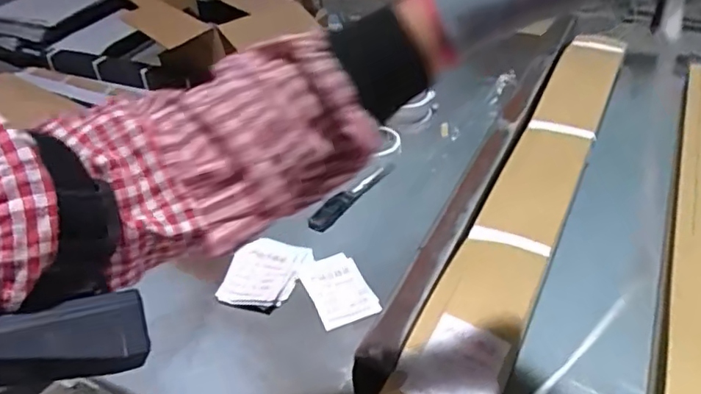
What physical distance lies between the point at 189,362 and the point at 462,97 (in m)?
0.725

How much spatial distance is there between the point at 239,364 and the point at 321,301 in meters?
0.130

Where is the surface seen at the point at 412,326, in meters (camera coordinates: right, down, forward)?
(0.066, 0.137, 0.603)

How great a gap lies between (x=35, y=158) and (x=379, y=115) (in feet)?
0.623

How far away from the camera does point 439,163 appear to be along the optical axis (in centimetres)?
96.2

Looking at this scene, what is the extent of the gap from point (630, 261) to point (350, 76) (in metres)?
0.670

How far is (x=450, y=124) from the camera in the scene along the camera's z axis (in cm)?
105.9

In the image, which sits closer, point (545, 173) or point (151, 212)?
point (151, 212)

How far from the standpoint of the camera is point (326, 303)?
728 mm

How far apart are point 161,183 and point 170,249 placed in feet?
0.153

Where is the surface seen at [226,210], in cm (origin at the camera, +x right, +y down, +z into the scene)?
(-6.7, 0.7, 31.0)

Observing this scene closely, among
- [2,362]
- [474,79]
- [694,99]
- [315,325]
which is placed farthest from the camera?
[474,79]

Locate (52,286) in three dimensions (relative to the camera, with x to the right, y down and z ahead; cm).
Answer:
(-12.8, 3.8, 24.5)

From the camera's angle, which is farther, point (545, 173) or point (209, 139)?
point (545, 173)

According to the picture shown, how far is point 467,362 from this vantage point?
1.885 ft

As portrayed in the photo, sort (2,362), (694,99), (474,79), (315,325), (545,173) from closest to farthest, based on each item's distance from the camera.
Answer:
(2,362)
(315,325)
(545,173)
(694,99)
(474,79)

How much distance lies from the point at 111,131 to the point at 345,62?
0.414 feet

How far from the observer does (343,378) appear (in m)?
0.646

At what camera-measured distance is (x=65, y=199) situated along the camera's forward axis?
25.0 cm

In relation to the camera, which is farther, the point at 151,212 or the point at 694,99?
the point at 694,99

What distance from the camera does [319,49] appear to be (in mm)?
309

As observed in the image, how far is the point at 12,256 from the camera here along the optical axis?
22.2 centimetres

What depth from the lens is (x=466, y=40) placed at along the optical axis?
1.033 ft
